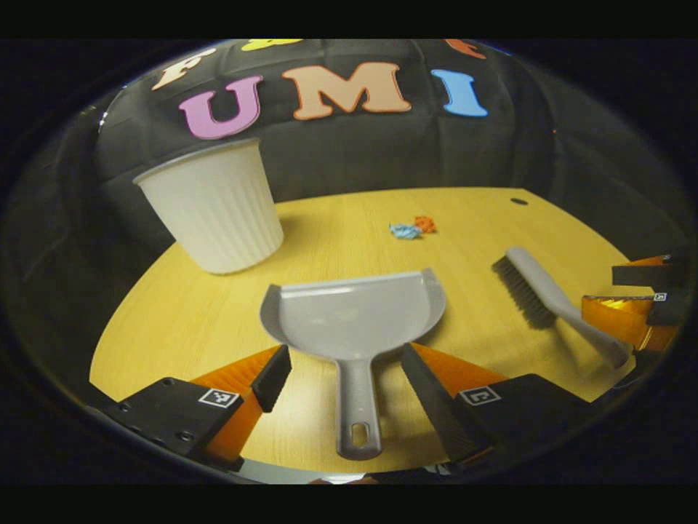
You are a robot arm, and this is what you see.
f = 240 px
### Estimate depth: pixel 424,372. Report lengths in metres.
~0.106 m

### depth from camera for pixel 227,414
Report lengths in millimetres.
~61 mm

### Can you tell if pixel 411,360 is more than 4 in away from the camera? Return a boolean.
true

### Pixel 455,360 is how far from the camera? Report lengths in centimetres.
~11.2 cm

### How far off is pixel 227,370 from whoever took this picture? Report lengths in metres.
~0.102 m

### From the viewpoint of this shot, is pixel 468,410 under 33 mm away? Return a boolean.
false

